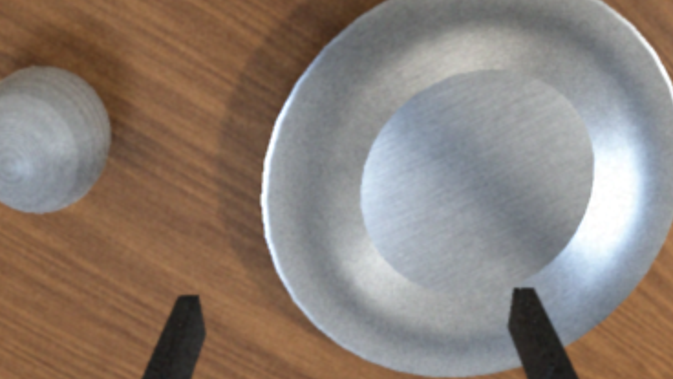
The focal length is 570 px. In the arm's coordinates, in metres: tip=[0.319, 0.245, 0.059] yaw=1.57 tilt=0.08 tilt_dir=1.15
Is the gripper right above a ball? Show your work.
Ball: at (41, 140)
Spot straight below the gripper: (338, 181)
Error right in the picture ≈ -0.120 m
Error up in the picture ≈ 0.050 m
Picture right, in the arm's axes = (cos(yaw), sin(yaw)) = (cos(1.57), sin(1.57)) = (0.001, 1.000)
Picture up, in the arm's axes = (-sin(yaw), cos(yaw)) = (-1.000, 0.001)
Move = error right × picture right + error up × picture up = -0.120 × (0.001, 1.000) + 0.050 × (-1.000, 0.001) = (-0.050, -0.120) m
Goal = tip + move = (0.319, 0.245) + (-0.050, -0.120) = (0.269, 0.125) m
Length of the move = √((-0.050)² + (-0.120)²) = 0.130 m
Lined up (within 0.02 m)? 0.130 ≥ 0.02, so no
